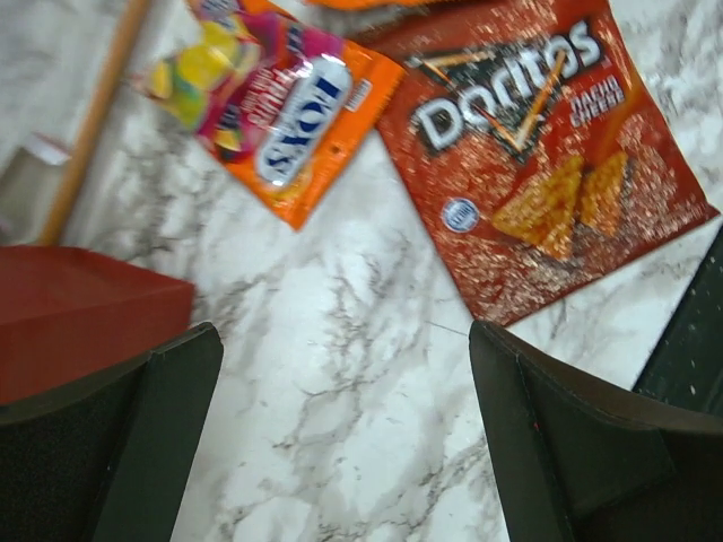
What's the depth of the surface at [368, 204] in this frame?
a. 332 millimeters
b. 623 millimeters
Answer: a
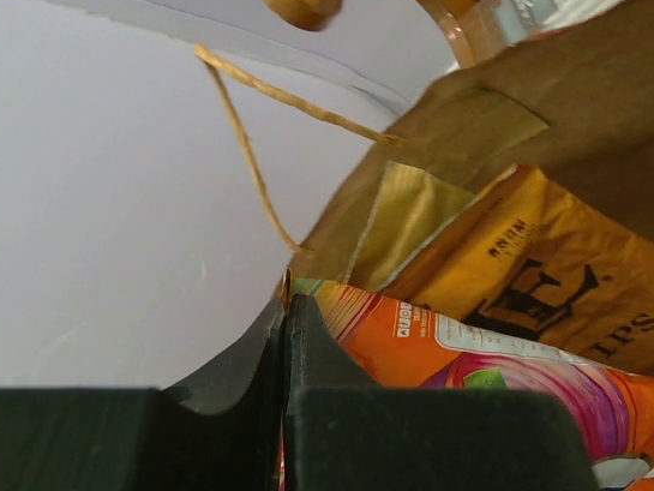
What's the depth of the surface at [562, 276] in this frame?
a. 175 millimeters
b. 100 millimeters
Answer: a
